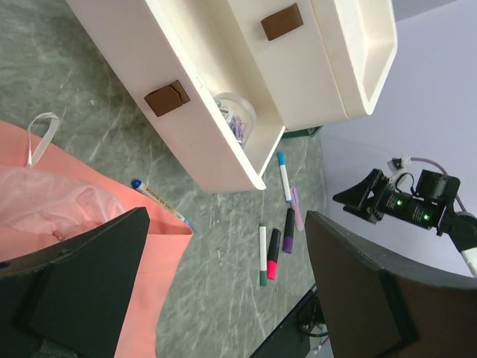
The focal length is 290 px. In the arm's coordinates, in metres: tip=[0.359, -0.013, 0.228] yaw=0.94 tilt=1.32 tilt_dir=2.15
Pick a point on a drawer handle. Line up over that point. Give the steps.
Drawer handle: pixel (279, 24)
Where the gripper would land: (52, 230)
Gap right in the image ≈ 0.093 m
Gap up in the image ≈ 0.195 m
Image right, in the arm's axes = (cos(yaw), sin(yaw)) = (cos(0.94), sin(0.94)) = (0.590, 0.808)
Image up, in the arm's axes = (-sin(yaw), cos(yaw)) = (-0.808, 0.590)
Move = gap right × image right + gap up × image up = 0.093 × (0.590, 0.808) + 0.195 × (-0.808, 0.590) = (-0.103, 0.190) m
Goal = tip + move = (0.359, -0.013) + (-0.103, 0.190) = (0.256, 0.177) m
Distance to move = √((-0.103)² + 0.190²) = 0.216 m
Lined up to begin with (within 0.02 m)? 0.216 ≥ 0.02, so no
